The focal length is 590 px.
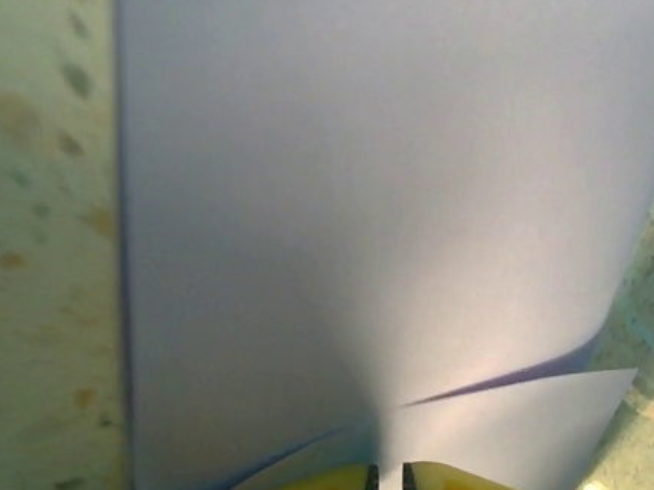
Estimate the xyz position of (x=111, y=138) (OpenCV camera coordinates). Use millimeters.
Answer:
(-17, -8, 48)

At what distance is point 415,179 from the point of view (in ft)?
0.234

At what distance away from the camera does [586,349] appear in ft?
0.429

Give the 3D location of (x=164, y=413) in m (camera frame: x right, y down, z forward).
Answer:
(-0.017, 0.017, 0.062)

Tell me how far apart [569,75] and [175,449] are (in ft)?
0.235

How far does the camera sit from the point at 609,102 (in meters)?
0.092

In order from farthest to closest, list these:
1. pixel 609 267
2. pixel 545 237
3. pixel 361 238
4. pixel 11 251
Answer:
pixel 609 267 → pixel 545 237 → pixel 361 238 → pixel 11 251

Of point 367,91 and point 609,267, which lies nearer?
point 367,91

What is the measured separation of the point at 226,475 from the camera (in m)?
0.072

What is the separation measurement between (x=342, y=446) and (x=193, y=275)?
0.040m

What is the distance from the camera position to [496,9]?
0.224ft

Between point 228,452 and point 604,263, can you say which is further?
point 604,263

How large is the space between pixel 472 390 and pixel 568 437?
6.3cm

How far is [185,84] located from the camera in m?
0.050

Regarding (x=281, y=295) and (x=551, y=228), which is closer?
(x=281, y=295)

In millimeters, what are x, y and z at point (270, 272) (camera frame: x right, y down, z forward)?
(-6, 3, 63)

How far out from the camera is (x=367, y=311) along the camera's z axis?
75 mm

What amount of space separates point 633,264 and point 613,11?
66 mm

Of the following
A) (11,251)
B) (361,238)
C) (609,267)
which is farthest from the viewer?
(609,267)

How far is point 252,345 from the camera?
0.216 feet

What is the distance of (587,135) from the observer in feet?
0.303

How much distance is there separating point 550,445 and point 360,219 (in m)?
0.102
